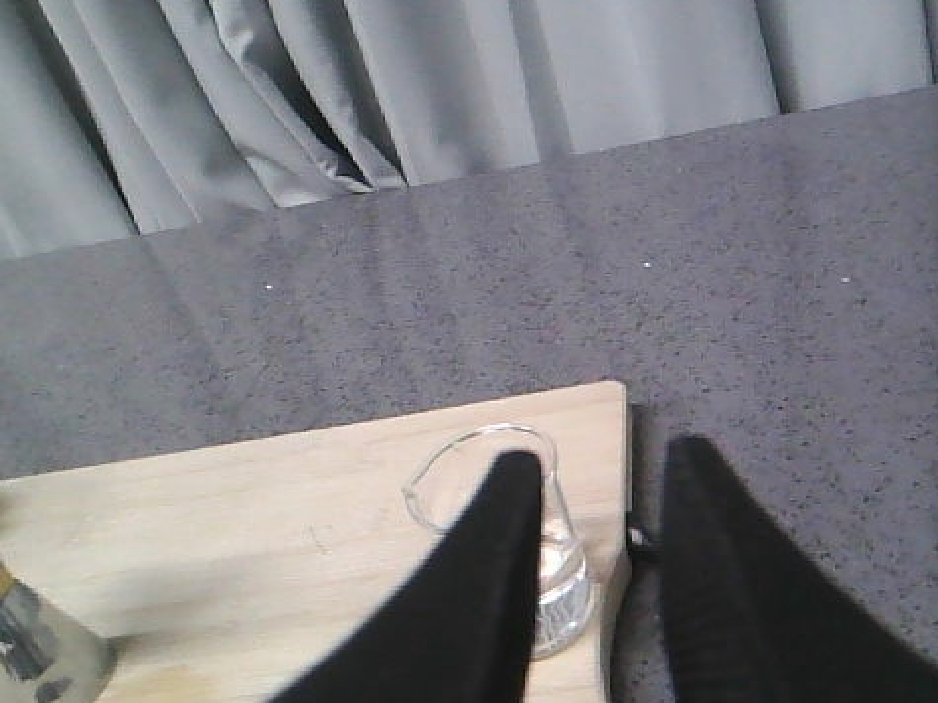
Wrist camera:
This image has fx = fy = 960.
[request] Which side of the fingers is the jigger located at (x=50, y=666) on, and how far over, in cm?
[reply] 18.9 centimeters to the left
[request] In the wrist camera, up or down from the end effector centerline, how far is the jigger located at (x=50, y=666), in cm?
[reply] 17.9 centimeters down
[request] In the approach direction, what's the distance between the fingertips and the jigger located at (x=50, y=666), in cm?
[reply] ~16.6 centimeters
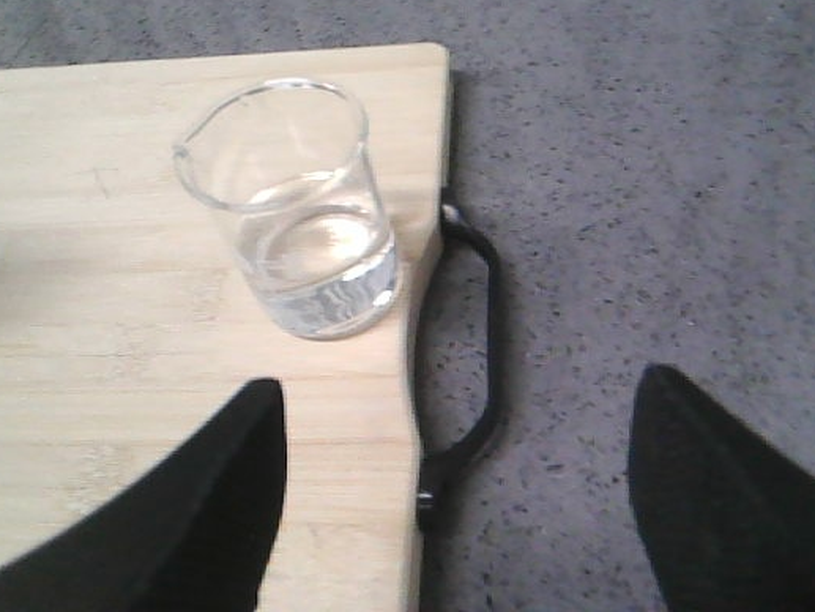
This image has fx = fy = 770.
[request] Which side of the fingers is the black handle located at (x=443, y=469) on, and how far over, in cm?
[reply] 0.5 centimeters to the left
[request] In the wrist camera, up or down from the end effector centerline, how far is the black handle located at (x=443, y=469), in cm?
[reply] 5.8 centimeters down
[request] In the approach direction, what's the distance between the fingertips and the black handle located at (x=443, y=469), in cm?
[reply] ~6.4 centimeters
